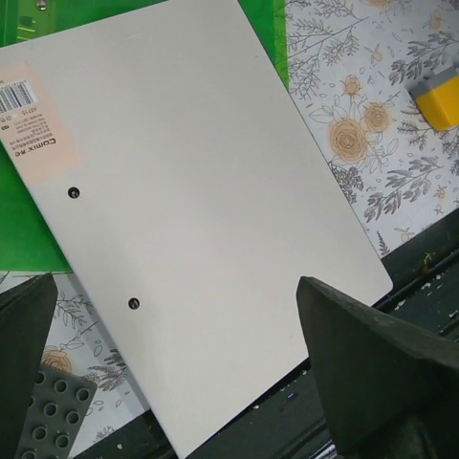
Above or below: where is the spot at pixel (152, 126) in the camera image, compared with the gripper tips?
Above

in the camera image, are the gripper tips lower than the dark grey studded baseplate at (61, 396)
No

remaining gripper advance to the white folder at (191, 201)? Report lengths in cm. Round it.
Approximately 14 cm

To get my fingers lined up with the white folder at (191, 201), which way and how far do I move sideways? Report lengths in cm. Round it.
1 cm to the right

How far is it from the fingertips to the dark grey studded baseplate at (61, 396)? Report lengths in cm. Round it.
Approximately 18 cm

